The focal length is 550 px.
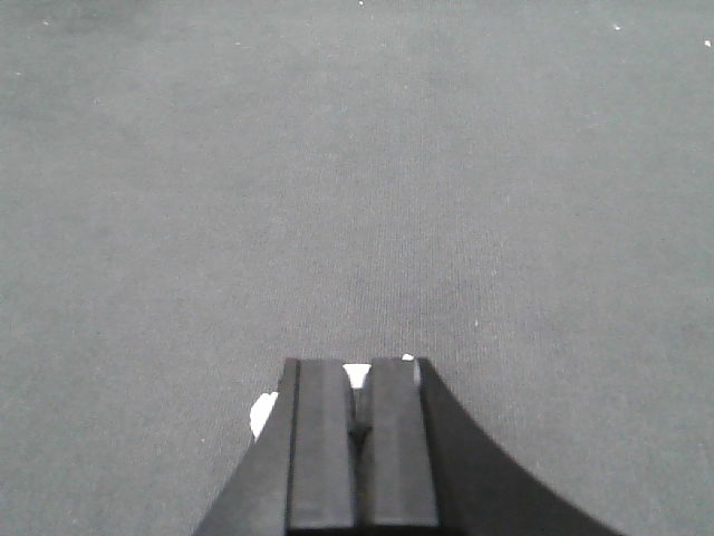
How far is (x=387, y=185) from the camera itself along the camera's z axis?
51.8 cm

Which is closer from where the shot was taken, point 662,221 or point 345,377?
point 345,377

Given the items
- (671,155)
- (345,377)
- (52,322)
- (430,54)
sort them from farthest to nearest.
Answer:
(430,54)
(671,155)
(52,322)
(345,377)

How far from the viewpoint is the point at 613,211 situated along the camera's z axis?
476 millimetres

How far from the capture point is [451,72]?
65.0 cm

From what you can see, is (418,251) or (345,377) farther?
(418,251)

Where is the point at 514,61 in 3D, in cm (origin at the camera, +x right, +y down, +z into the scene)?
(18.7, -22.0, 65.5)

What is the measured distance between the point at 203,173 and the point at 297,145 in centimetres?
9.8

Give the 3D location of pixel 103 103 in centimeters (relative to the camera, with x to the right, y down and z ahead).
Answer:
(-29.1, -16.8, 64.3)

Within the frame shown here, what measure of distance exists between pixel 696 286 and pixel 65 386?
0.462 m

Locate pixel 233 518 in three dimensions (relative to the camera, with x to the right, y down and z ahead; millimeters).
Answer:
(-16, 36, 74)

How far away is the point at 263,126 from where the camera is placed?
596 millimetres

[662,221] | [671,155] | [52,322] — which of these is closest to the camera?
[52,322]

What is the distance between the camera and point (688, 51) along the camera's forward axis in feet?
2.108

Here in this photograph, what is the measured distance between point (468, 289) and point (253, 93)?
364 mm

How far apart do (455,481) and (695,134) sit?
0.575 meters

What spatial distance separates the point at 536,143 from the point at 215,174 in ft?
1.037

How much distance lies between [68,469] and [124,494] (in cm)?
4.3

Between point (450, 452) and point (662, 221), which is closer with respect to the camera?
point (450, 452)

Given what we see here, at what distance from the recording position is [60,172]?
1.831ft

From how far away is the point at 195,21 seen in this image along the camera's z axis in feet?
2.533

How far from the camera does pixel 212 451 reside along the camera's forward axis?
35.3 centimetres

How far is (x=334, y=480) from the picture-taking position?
0.082m
